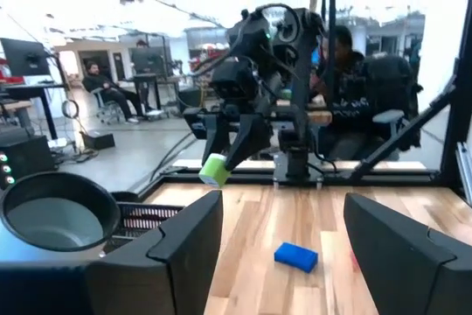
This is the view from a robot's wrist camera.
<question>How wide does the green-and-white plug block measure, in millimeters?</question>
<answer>35mm.</answer>
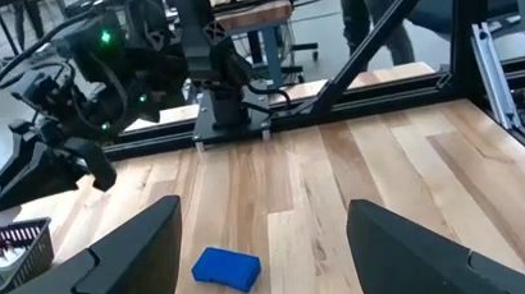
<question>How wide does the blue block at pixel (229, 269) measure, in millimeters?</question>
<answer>34mm.</answer>
